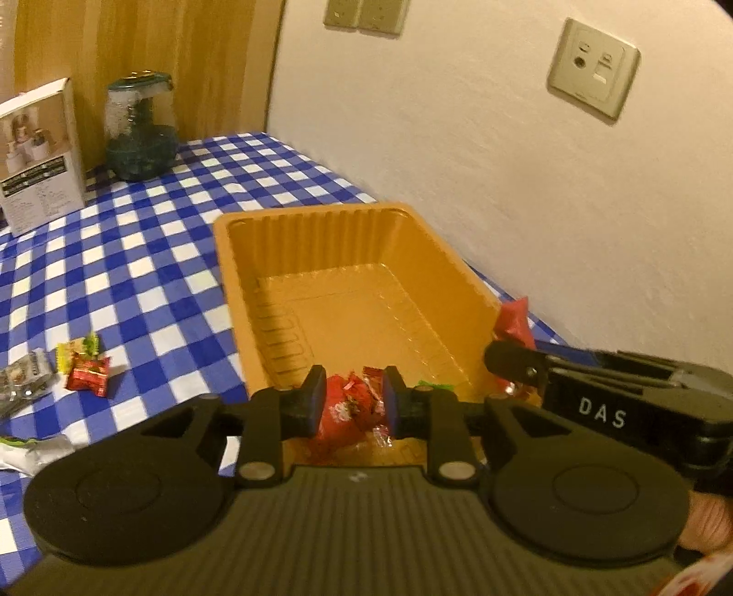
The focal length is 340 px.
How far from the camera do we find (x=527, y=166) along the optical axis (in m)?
0.325

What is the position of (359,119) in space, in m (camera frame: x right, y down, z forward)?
(0.005, -0.260, 0.478)

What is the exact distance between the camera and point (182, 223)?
382 mm

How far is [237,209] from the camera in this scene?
1.392ft

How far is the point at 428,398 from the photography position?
9.9 cm

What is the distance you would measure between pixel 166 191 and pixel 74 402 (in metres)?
0.337

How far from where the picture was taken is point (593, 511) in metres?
0.040

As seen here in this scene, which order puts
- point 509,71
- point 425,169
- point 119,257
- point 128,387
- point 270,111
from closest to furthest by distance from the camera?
point 128,387, point 509,71, point 119,257, point 425,169, point 270,111

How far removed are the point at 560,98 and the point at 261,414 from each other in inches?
14.73

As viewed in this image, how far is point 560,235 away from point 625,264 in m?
0.082

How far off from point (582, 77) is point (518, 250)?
215mm

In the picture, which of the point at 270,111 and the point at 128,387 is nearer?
the point at 128,387

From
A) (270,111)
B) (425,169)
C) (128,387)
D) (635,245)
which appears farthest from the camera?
(270,111)

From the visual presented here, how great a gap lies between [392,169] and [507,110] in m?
0.196

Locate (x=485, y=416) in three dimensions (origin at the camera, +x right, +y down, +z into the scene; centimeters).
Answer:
(3.7, 3.7, 8.9)

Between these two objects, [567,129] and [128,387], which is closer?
[128,387]

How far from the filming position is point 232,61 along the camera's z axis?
0.509m

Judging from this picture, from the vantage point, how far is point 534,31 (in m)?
0.247

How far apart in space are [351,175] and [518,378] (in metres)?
0.451

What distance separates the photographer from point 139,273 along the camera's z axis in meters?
0.310

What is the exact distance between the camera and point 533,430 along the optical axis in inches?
2.99

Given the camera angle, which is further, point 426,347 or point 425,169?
point 425,169

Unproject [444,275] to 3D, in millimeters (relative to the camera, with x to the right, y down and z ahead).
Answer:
(85, -14, 322)
